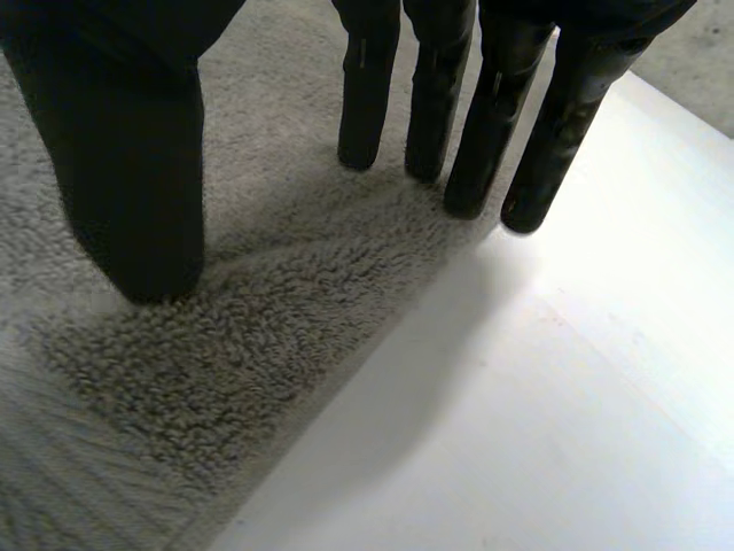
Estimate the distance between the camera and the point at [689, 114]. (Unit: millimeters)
553 mm
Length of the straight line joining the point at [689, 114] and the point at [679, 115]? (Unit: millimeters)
43 mm
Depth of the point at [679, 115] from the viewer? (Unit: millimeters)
526 mm
